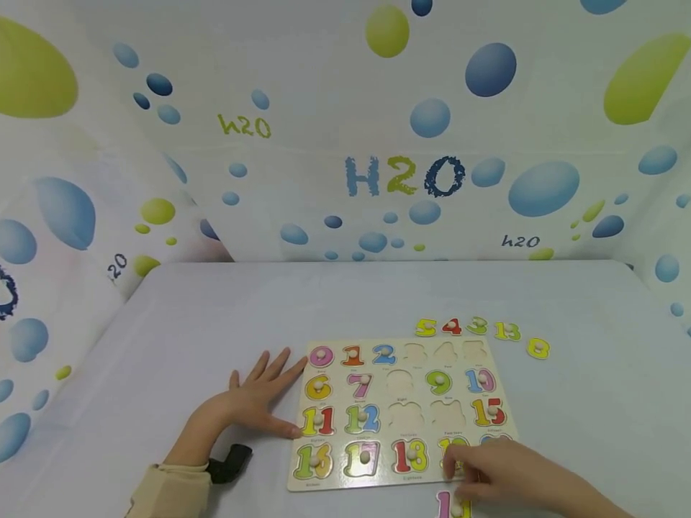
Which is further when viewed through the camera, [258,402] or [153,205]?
[153,205]

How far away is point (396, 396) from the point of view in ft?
1.62

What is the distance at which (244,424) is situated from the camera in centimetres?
43.1

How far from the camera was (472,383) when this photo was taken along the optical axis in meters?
0.50

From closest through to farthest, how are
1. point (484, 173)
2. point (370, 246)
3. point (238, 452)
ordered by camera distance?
point (238, 452), point (484, 173), point (370, 246)

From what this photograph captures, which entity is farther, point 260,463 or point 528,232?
point 528,232

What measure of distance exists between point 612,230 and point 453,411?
0.57 metres

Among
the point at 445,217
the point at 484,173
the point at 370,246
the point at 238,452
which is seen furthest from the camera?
the point at 370,246

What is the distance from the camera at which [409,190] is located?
0.59 m

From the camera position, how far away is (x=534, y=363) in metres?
0.51

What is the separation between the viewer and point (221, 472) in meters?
0.40

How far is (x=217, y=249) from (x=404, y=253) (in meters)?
0.40

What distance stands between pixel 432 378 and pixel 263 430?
9.44 inches

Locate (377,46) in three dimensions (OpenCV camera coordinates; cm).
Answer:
(3.9, -29.1, 42.2)

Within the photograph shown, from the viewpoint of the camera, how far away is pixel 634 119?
466 mm

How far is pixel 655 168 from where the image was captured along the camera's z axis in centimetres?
56.9

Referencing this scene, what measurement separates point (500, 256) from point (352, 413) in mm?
469

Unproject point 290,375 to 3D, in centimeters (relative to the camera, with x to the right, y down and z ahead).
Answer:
(-7.9, 18.9, 52.0)

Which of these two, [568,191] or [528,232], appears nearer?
[568,191]

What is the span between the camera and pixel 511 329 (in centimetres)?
56.8

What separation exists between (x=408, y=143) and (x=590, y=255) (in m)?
0.51

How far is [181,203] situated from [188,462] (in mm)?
496

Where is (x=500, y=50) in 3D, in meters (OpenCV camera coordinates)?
(0.197, -0.296, 0.416)
